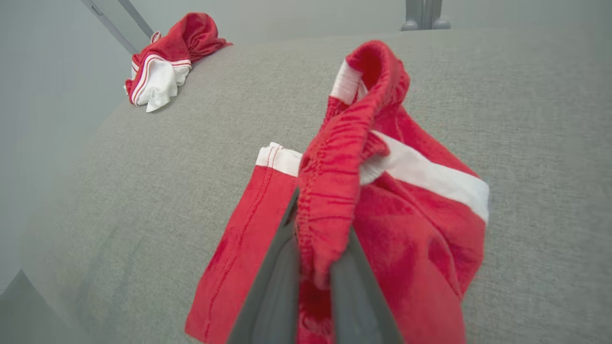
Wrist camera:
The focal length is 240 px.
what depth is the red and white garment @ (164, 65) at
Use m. 0.383 m.
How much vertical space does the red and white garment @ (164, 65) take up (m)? 0.050 m.
